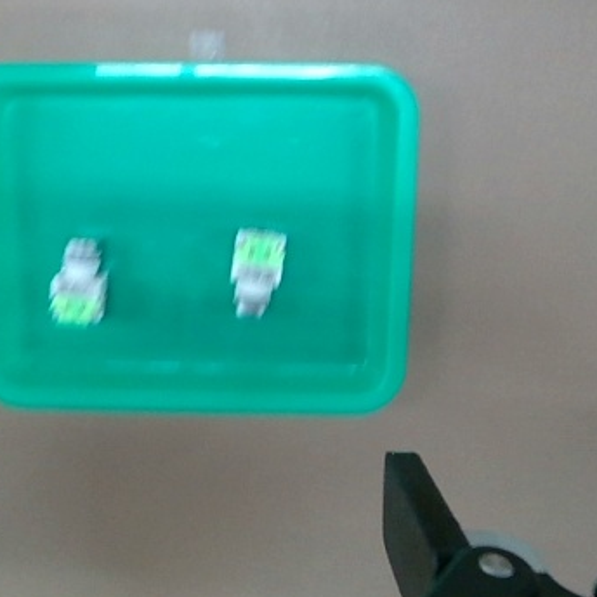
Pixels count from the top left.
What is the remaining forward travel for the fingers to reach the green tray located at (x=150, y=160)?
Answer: 14.2 inches
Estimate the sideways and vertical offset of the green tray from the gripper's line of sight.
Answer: 2.1 inches to the left; 2.8 inches up
